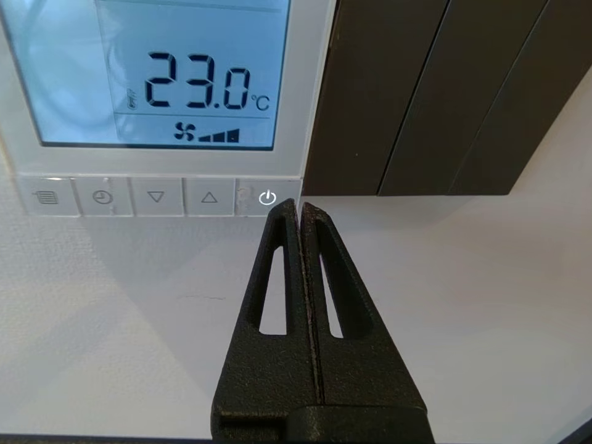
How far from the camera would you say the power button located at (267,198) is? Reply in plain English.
The distance from the camera to the power button located at (267,198) comes out to 4.9 in.
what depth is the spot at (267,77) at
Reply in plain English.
The range from the camera to the spot at (267,77) is 4.0 in.
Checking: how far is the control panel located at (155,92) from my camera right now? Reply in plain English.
Relative to the camera, the control panel located at (155,92) sits at a depth of 3.9 in.
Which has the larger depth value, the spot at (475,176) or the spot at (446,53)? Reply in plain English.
For the spot at (475,176) versus the spot at (446,53), the deeper object is the spot at (475,176).
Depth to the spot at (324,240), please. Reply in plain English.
The estimated depth of the spot at (324,240) from the camera is 4.5 in.
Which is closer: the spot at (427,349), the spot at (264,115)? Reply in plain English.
In the depth comparison of the spot at (427,349) and the spot at (264,115), the closer one is the spot at (264,115).
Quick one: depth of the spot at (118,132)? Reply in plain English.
Along the camera's viewing axis, the spot at (118,132) is 4.0 in out.
